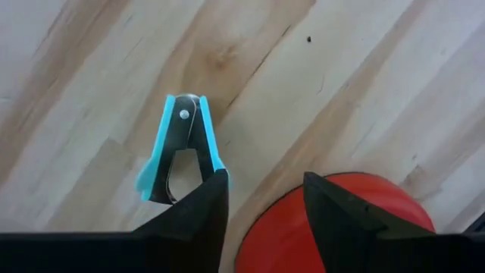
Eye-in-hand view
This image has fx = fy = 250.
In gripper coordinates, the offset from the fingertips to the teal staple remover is 0.038 m left, 0.019 m up and 0.015 m forward.
